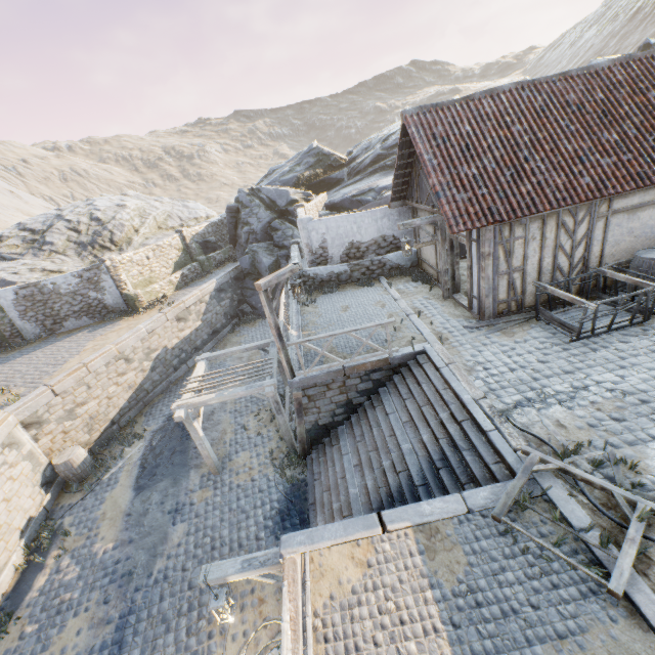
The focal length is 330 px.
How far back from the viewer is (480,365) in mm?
8188

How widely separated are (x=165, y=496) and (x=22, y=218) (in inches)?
2755

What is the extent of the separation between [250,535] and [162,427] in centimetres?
737

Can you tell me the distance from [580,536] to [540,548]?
1.74 feet

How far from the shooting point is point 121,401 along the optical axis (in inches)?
587

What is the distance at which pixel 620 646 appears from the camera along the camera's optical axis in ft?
11.8

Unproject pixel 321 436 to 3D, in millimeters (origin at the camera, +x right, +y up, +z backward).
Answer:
(-182, -3515, -10562)

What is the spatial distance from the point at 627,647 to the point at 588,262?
29.0 feet

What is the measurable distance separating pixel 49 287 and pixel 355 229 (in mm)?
16519

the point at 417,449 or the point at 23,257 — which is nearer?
the point at 417,449

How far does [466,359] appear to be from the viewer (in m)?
8.52

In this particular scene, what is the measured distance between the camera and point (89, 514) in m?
10.9

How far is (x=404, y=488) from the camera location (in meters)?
7.12

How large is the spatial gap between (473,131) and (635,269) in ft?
19.2

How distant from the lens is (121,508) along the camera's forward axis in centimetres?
1088

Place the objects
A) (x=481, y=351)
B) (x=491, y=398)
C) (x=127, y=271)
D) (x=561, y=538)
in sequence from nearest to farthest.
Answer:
(x=561, y=538), (x=491, y=398), (x=481, y=351), (x=127, y=271)

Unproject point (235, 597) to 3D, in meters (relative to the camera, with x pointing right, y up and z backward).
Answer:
(-2.19, -6.43, -7.81)

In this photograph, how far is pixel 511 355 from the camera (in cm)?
828

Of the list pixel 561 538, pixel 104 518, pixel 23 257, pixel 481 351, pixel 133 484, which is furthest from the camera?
pixel 23 257

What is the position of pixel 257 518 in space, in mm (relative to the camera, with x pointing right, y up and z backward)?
(-2030, -5528, -9484)

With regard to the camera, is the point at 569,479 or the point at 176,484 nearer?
the point at 569,479

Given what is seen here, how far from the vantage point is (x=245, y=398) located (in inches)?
582
